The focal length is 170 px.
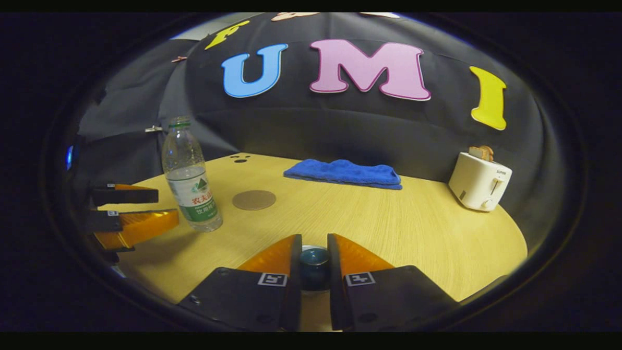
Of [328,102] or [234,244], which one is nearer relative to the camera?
[234,244]

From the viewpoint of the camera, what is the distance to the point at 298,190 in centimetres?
44.2

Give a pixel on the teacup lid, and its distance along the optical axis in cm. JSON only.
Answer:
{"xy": [314, 261], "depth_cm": 10.1}

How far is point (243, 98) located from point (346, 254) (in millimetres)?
764

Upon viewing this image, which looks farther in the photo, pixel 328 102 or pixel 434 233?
pixel 328 102

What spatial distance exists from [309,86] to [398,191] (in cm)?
49.3

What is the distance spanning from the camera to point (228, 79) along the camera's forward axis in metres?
0.604

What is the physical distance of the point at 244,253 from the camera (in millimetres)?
209

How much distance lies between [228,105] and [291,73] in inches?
14.49

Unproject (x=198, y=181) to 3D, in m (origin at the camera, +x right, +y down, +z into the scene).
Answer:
(-0.167, 0.010, 0.207)

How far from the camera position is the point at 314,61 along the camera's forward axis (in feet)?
1.538

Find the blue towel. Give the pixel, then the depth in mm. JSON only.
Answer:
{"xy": [344, 173], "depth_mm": 527}

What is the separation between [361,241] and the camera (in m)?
0.249

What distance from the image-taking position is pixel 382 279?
6.2 cm

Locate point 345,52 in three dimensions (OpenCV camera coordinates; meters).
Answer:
(0.117, -0.478, 0.419)

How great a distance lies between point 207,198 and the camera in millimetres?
230

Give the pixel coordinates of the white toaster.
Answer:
(479, 180)

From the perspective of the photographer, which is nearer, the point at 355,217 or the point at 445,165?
the point at 355,217

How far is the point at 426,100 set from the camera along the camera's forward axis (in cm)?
39.0

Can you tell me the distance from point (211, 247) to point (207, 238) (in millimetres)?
24
